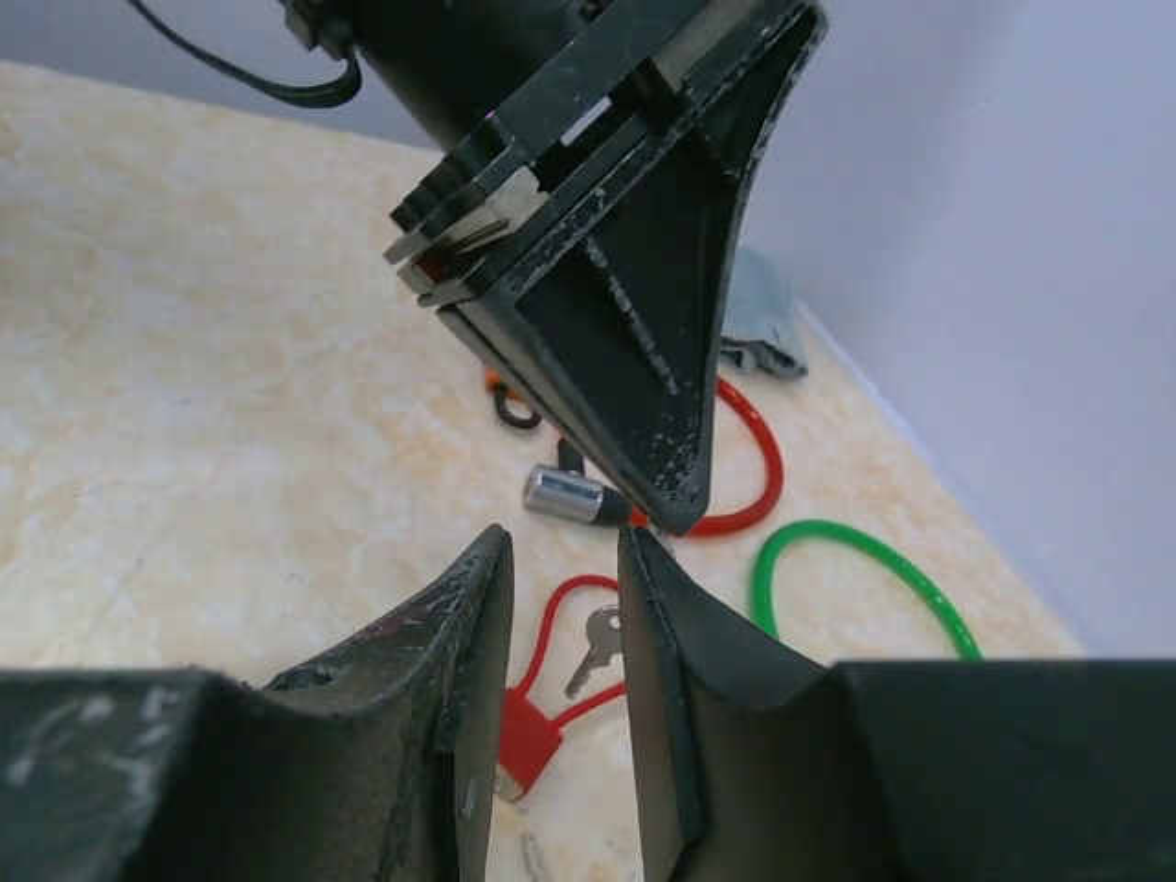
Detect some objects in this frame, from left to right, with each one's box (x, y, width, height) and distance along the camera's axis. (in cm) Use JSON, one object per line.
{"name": "red plastic connector", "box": [496, 687, 68, 114], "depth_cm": 29.4}
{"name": "red cord", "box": [514, 573, 111, 156], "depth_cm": 38.1}
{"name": "silver key", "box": [564, 605, 57, 93], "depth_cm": 37.1}

